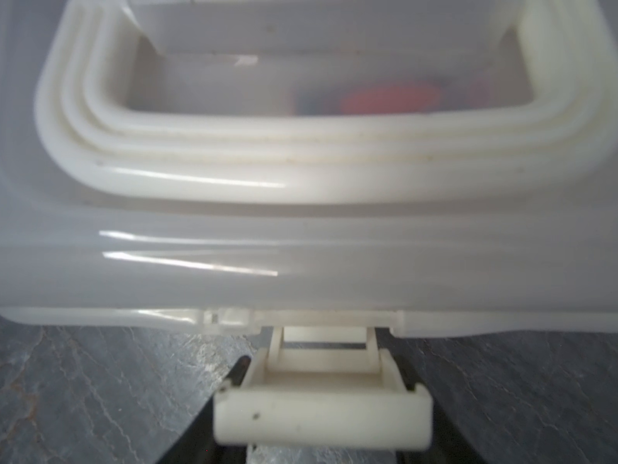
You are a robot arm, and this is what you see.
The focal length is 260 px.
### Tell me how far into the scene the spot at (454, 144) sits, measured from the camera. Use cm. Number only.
4.8

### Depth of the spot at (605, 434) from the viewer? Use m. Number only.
0.143

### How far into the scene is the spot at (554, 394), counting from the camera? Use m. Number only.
0.148

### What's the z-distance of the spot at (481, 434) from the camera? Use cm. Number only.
14.7

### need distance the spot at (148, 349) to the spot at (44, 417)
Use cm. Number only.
7.1

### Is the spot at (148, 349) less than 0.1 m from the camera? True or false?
False.

